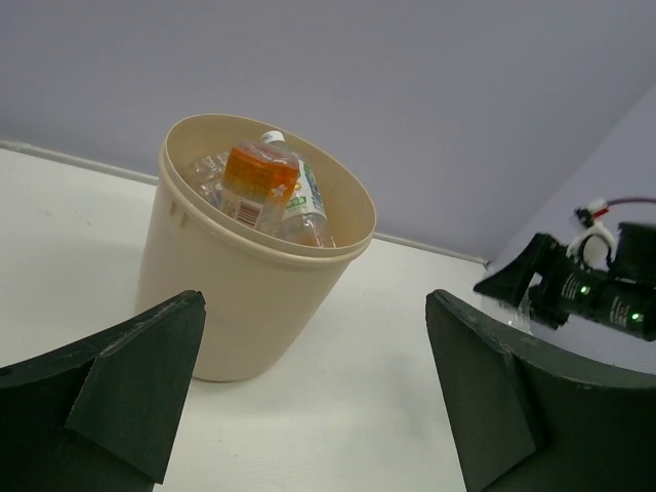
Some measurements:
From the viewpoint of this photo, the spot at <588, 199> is 93.8 cm away.
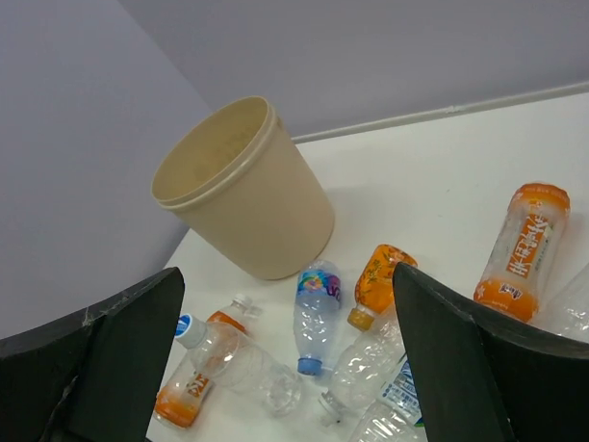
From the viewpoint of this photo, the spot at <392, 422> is 37.3 cm away.
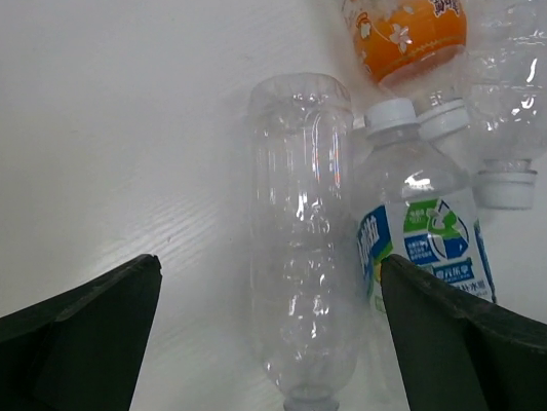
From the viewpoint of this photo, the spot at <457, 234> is 20.6 cm away.
